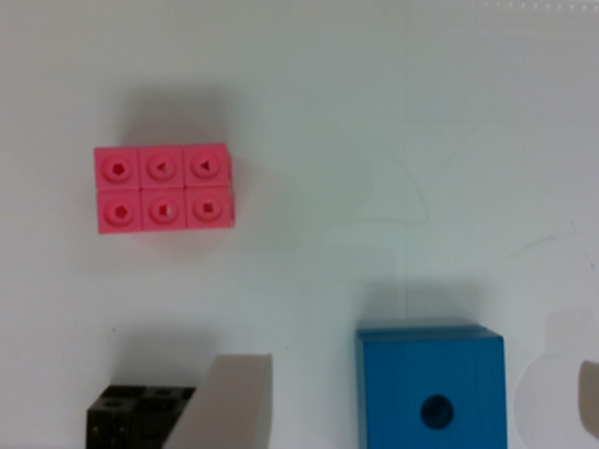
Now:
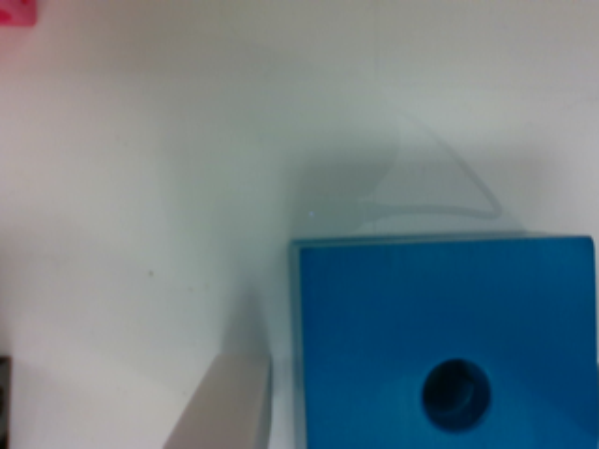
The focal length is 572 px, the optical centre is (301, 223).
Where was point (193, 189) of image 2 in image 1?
[307, 305]
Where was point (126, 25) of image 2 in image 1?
[275, 225]
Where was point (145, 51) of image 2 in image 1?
[284, 238]
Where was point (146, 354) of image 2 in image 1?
[284, 387]
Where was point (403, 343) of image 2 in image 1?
[411, 387]
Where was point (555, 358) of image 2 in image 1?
[484, 395]
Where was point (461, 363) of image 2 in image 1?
[440, 396]
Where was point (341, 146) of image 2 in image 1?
[381, 282]
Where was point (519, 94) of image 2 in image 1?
[474, 254]
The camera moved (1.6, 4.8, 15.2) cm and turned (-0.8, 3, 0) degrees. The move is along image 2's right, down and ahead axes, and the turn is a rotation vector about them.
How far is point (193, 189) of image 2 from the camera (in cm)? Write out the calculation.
In image 1: (307, 305)
Lens distortion: small
Corrected for the turn = (307, 305) rotated by (0.8, -3, 0) degrees = (277, 297)
Shift in y = 297 - 189 = 108 px
Pixels from centre = 297 - 223 = 74 px
Depth = (focal length × move down - pixels from centre × move ahead) / shift = (572 × 4.8 - 74 × 15.2) / 108 = (2745.6 - 1124.8) / 108 = 1620.8 / 108 = 15.0 cm
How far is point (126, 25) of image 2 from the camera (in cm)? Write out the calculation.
In image 1: (275, 225)
Lens distortion: small
Corrected for the turn = (275, 225) rotated by (0.8, -3, 0) degrees = (245, 217)
Shift in y = 217 - 25 = 192 px
Pixels from centre = 217 - 223 = -6 px
Depth = (focal length × move down - pixels from centre × move ahead) / shift = (572 × 4.8 - (-6) × 15.2) / 192 = (2745.6 - (-91.2)) / 192 = 2836.8 / 192 = 14.8 cm
